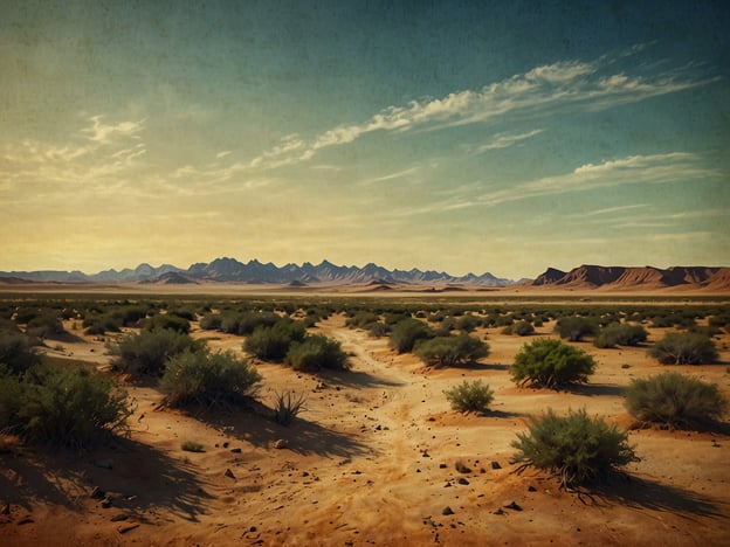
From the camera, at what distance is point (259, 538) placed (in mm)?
5730

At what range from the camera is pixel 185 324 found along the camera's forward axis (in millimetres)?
23469

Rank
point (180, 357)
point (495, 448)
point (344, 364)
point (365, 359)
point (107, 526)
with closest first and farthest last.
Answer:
point (107, 526)
point (495, 448)
point (180, 357)
point (344, 364)
point (365, 359)

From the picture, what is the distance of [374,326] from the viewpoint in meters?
30.2

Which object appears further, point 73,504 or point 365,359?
point 365,359

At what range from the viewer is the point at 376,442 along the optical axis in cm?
1002

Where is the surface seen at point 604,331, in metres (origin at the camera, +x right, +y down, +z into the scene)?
(12.49, 3.02, 23.39)

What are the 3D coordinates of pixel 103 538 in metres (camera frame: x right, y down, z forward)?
(-3.20, 3.24, 5.48)

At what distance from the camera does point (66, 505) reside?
19.5 feet

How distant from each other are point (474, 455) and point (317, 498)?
3.31 metres

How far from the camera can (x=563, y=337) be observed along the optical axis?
26.3m

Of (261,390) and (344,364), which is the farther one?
(344,364)

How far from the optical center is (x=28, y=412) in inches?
276

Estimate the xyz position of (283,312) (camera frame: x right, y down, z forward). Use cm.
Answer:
(-899, 433, 4953)

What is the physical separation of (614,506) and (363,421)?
662 cm

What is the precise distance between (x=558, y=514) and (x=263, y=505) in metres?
4.18

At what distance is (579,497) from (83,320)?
31.5 metres

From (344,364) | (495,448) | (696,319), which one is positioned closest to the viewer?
(495,448)

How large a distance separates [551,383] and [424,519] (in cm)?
945

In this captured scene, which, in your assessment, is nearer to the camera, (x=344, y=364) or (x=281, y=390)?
(x=281, y=390)

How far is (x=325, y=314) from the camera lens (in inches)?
1794

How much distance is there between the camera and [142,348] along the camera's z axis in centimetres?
1345

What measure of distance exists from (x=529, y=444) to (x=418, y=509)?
205cm
